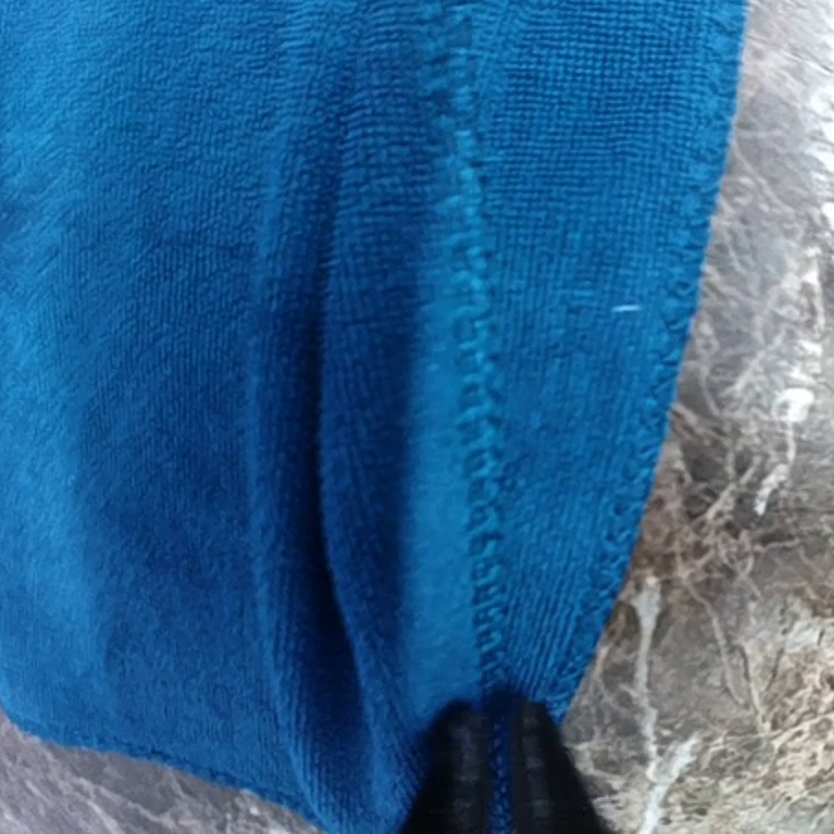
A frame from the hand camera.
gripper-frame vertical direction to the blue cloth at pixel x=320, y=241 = Up.
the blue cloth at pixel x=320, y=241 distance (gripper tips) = 3 in.
